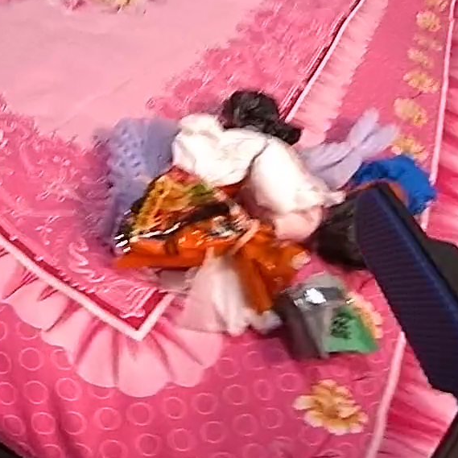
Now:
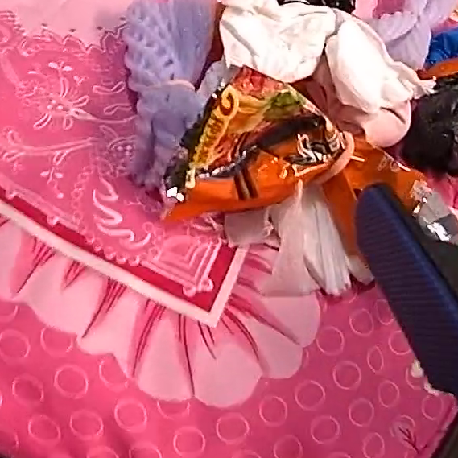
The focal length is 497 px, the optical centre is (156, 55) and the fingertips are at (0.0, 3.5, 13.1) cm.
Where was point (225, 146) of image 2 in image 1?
[161, 218]
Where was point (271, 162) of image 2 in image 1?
[192, 232]
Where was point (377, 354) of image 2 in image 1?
[265, 386]
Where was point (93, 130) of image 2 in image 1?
[78, 206]
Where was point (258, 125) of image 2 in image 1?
[185, 206]
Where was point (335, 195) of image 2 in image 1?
[242, 265]
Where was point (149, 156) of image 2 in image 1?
[112, 224]
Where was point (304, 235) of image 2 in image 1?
[214, 289]
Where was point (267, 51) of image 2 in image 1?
[205, 161]
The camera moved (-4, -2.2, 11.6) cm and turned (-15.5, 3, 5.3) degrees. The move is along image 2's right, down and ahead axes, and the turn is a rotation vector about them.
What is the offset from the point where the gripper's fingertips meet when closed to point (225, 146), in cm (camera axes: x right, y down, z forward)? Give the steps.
In image 1: (161, 218)
Lens distortion: small
With the camera's turn undone = (161, 218) rotated by (15.5, -3, -5.3) degrees = (143, 78)
Shift in x = 143 - 225 = -82 px
Pixels from centre = 143 - 156 = -13 px
Depth = (focal length · move right - pixels from centre · move ahead) / shift = (497 · (-4) - (-13) · 11.6) / (-82) = (-1988 - (-150.8)) / (-82) = -1837.2 / (-82) = 22.4 cm
Right of the camera = (x - centre x) · depth / focal length = (225 - 156) · 22.4 / 497 = 3.1 cm
Down from the camera = (y - centre y) · depth / focal length = (146 - 55) · 22.4 / 497 = 4.1 cm
Offset = (right, down, depth) - fingertips = (3.1, 4.1, 22.4) - (0.0, 3.5, 13.1) = (3.1, 0.6, 9.3) cm
Between the fingers? no
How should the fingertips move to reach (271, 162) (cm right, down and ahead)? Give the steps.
In image 1: (192, 232)
Lens distortion: small
With the camera's turn undone = (192, 232) rotated by (15.5, -3, -5.3) degrees = (174, 88)
Shift in x = 174 - 271 = -97 px
Pixels from centre = 174 - 156 = 18 px
Depth = (focal length · move right - pixels from centre · move ahead) / shift = (497 · (-4) - 18 · 11.6) / (-97) = (-1988 - 208.8) / (-97) = -2196.8 / (-97) = 22.6 cm
Right of the camera ≈ 5.5 cm
Down from the camera ≈ 5.1 cm
Offset = (right, down, depth) - fingertips = (5.5, 5.1, 22.6) - (0.0, 3.5, 13.1) = (5.5, 1.6, 9.5) cm
Between the fingers? no
